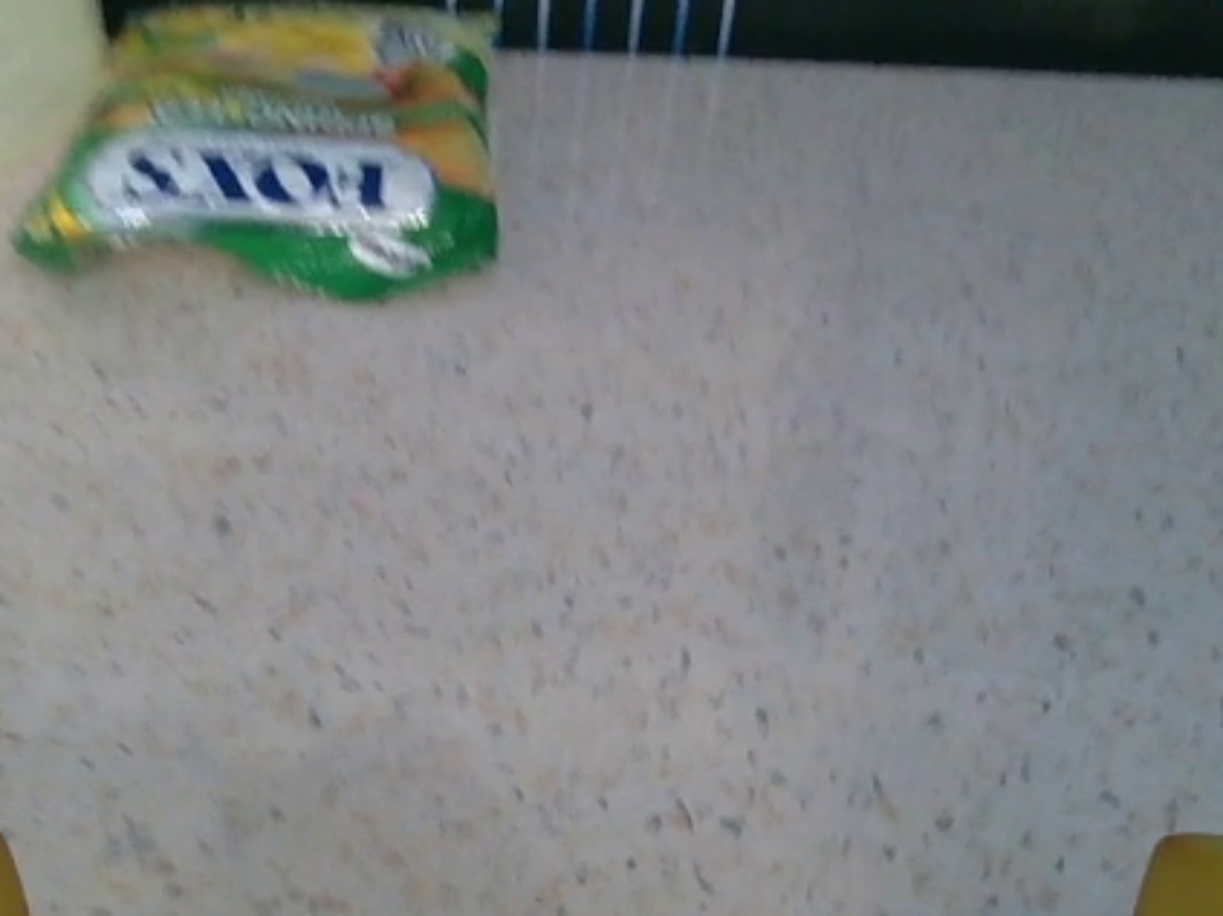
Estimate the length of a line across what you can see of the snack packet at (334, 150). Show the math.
Physical size ≈ 12.0 cm
Edges: (79, 137), (486, 159)
Size in pixels = √((486 − 79)² + (159 − 137)²) = 408 px
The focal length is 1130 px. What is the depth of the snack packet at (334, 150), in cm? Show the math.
Distance = focal length × physical size ÷ size in pixels = 1130 × 12.0 ÷ 408 = 33.2 cm
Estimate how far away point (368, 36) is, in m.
0.38
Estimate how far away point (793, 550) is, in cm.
26.2
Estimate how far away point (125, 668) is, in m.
0.23
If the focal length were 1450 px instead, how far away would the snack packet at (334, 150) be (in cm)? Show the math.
Distance = focal length × physical size ÷ size in pixels = 1450 × 12.0 ÷ 408 = 42.6 cm
